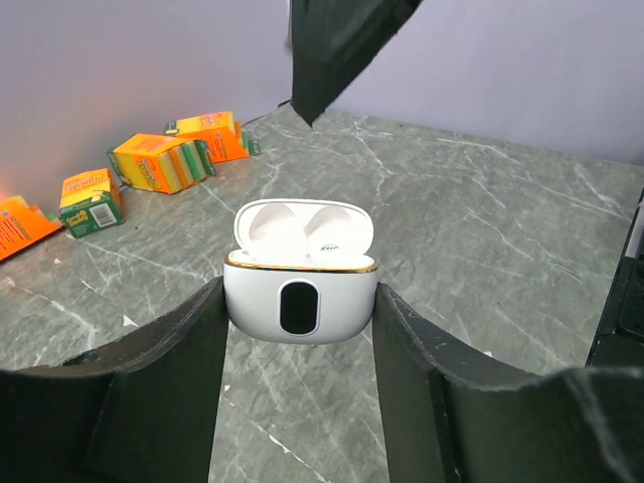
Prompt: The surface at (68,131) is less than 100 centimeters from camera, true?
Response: Yes.

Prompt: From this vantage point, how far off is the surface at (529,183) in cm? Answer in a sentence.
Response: The range from the camera to the surface at (529,183) is 56.4 centimeters.

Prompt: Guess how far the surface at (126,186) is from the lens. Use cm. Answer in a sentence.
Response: From where the picture was taken, the surface at (126,186) is about 70.1 centimeters away.

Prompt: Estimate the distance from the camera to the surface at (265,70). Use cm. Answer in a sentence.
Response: The surface at (265,70) lies at roughly 88.0 centimeters from the camera.

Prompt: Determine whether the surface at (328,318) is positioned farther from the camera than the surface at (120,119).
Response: No.

